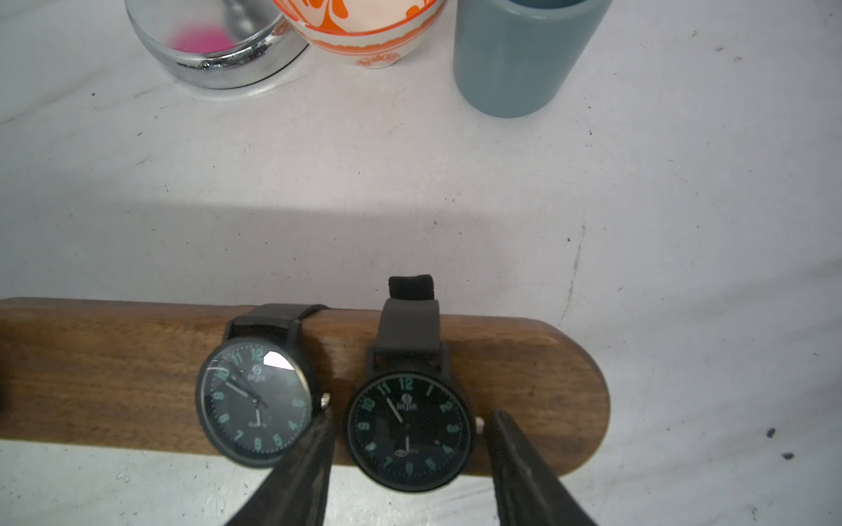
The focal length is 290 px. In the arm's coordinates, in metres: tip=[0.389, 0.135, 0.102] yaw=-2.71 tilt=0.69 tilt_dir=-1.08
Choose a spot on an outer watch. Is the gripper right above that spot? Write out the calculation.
Outer watch: at (410, 431)
Going straight down, the gripper lands at: (410, 431)
Gap right in the image ≈ 0.000 m
Gap up in the image ≈ 0.001 m
Image right, in the arm's axes = (cos(yaw), sin(yaw)) = (cos(-2.71), sin(-2.71)) = (-0.908, -0.418)
Image up, in the arm's axes = (-sin(yaw), cos(yaw)) = (0.418, -0.908)
Move = gap right × image right + gap up × image up = 0.000 × (-0.908, -0.418) + 0.001 × (0.418, -0.908) = (0.000, -0.001) m
Goal = tip + move = (0.389, 0.135) + (0.000, -0.001) = (0.389, 0.134) m
Distance to move = √(0.000² + (-0.001)²) = 0.001 m
Lined up (within 0.02 m)? 0.001 < 0.02, so yes
